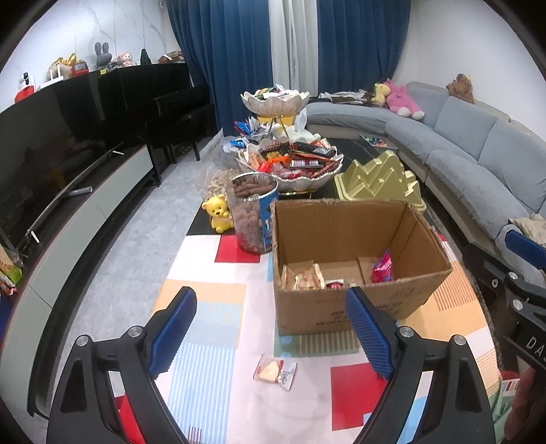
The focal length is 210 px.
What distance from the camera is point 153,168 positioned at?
1474mm

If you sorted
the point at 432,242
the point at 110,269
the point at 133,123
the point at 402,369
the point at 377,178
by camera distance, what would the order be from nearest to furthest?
1. the point at 402,369
2. the point at 432,242
3. the point at 377,178
4. the point at 110,269
5. the point at 133,123

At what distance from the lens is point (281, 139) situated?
627 millimetres

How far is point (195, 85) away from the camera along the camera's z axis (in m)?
2.065

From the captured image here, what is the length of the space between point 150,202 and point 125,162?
1.265 ft

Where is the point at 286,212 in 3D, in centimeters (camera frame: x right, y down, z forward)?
(2.4, -2.9, 31.0)

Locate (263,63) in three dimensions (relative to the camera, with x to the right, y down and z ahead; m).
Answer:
(-0.075, -1.916, 1.824)

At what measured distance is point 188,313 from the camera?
9.8cm

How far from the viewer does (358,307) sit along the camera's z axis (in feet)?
0.306

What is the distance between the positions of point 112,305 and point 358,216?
109.7 cm

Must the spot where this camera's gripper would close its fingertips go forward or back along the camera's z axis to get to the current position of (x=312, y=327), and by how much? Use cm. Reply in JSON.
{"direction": "forward", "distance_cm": 14.4}

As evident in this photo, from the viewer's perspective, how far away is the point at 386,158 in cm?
35.1

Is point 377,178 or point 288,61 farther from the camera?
point 288,61

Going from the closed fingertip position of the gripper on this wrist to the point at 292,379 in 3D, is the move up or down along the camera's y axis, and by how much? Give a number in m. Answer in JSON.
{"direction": "down", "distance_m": 0.178}

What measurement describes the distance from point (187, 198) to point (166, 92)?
1365mm

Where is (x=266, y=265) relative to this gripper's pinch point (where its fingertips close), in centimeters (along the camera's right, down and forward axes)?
(-0.8, 3.2, 28.2)

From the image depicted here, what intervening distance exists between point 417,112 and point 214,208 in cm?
228.2

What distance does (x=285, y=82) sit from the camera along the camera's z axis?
78.87 inches

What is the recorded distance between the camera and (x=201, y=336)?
0.306m

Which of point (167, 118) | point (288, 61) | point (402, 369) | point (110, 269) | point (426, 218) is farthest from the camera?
point (288, 61)

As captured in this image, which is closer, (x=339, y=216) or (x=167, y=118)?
(x=339, y=216)

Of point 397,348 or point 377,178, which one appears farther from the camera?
point 377,178

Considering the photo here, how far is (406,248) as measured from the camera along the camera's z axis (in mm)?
310

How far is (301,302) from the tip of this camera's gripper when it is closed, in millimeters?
96

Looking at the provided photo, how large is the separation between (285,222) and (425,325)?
0.322m

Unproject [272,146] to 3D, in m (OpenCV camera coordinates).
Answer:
(0.006, -0.256, 0.591)

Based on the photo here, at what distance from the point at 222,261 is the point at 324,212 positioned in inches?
9.17
